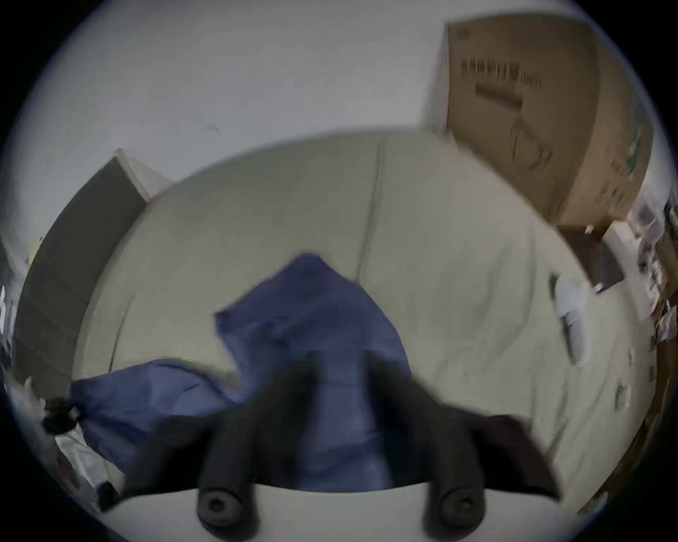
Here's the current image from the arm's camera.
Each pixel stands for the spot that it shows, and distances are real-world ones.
* **point [502, 248] to point [399, 311] straight line:** 18.9 cm
* **depth of point [191, 329]:** 22.7 cm
* **point [317, 104] distance from lens:** 54.9 cm
* **depth reading for point [493, 262]:** 21.5 cm
* **nearer of point [399, 311] and point [218, 296]:** point [399, 311]
* **range point [191, 329] to point [218, 296]:** 6.4 cm
* **point [263, 193] observed depth:** 39.1 cm
